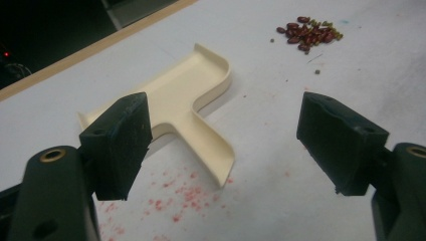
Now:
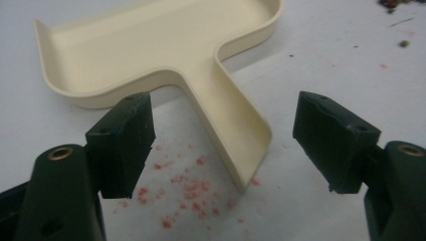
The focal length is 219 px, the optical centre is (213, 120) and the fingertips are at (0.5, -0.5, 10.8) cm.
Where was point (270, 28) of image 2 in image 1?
[227, 82]
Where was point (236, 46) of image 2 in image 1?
[206, 99]
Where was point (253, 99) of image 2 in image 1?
[221, 130]
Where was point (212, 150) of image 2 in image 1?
[199, 167]
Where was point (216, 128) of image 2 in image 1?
[198, 152]
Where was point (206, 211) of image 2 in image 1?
[200, 205]
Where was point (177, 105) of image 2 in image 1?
[173, 145]
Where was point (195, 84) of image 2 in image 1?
[182, 129]
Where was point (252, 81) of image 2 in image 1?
[221, 119]
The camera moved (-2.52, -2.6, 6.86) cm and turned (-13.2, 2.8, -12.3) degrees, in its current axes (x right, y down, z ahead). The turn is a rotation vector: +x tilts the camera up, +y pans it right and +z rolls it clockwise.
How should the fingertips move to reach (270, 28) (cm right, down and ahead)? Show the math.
Same point in image 1: (227, 82)
Lens distortion: small
With the camera's turn undone = (227, 82) rotated by (13.2, -2.8, 12.3) degrees = (231, 31)
Parallax in x = 231 − 270 = -39 px
Pixels from centre = 231 − 213 = 18 px
Depth = (focal length × move right − pixels from centre × move ahead) / parallax = (219 × (-2.52) − 18 × 6.86) / (-39) = (-551.88 − 123.48) / (-39) = -675.36 / (-39) = 17.3 cm
Right of the camera = (x − centre x) × depth / focal length = (270 − 213) × 17.3 / 219 = 4.5 cm
Down from the camera = (y − centre y) × depth / focal length = (28 − 120) × 17.3 / 219 = -7.3 cm
Offset = (right, down, depth) − fingertips = (4.5, -7.3, 17.3) − (0.5, -0.5, 10.8) = (4.0, -6.8, 6.5) cm
Is that point where the fingertips would close? no
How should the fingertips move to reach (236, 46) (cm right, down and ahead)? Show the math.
Same point in image 1: (206, 99)
Lens distortion: small
With the camera's turn undone = (206, 99) rotated by (13.2, -2.8, 12.3) degrees = (205, 44)
Parallax in x = 205 − 236 = -31 px
Pixels from centre = 205 − 213 = -8 px
Depth = (focal length × move right − pixels from centre × move ahead) / parallax = (219 × (-2.52) − (-8) × 6.86) / (-31) = (-551.88 − (-54.88)) / (-31) = -497 / (-31) = 16.0 cm
Right of the camera = (x − centre x) × depth / focal length = (236 − 213) × 16.0 / 219 = 1.7 cm
Down from the camera = (y − centre y) × depth / focal length = (46 − 120) × 16.0 / 219 = -5.4 cm
Offset = (right, down, depth) − fingertips = (1.7, -5.4, 16.0) − (0.5, -0.5, 10.8) = (1.2, -4.9, 5.2) cm
Is that point where the fingertips would close? no
